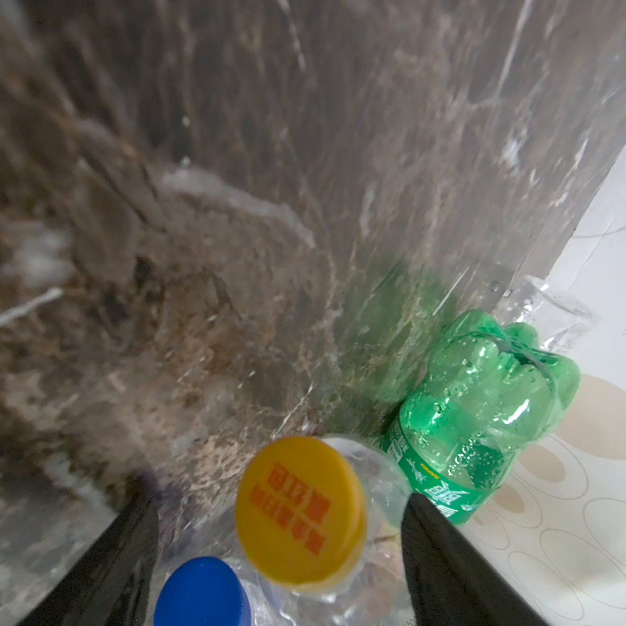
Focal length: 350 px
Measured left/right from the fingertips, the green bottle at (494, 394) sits 4 inches right.
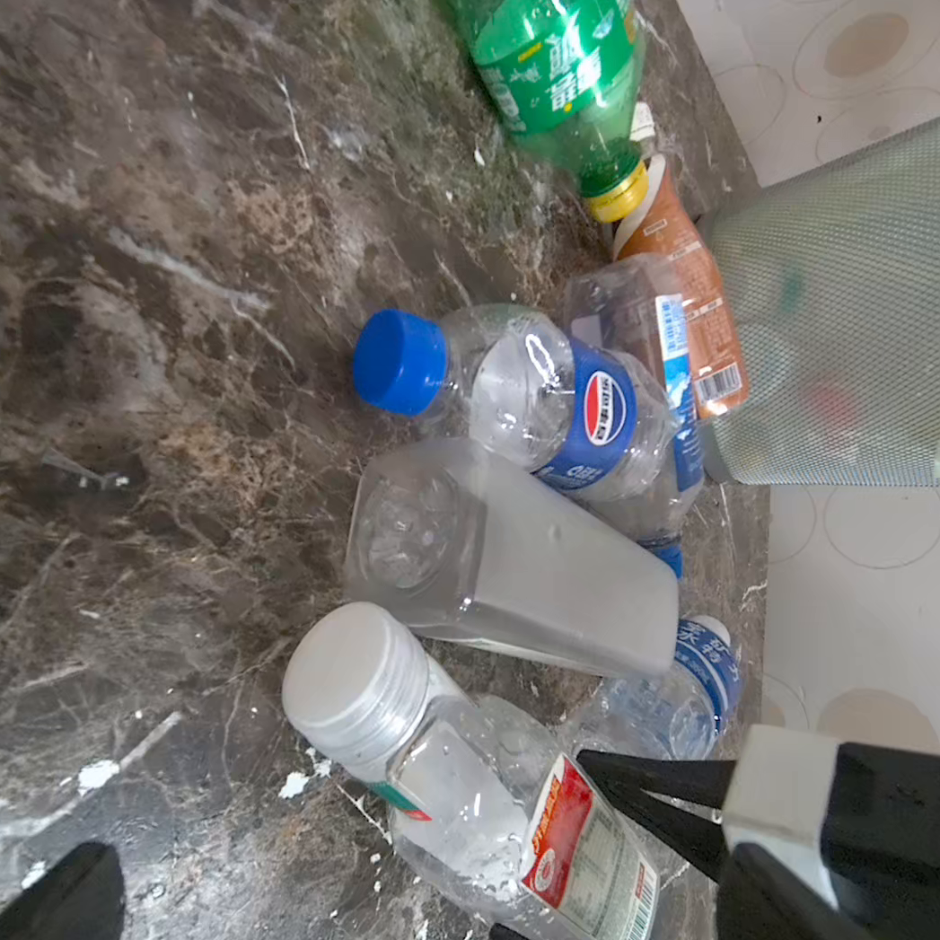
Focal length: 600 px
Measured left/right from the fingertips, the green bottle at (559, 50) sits 2 inches right.
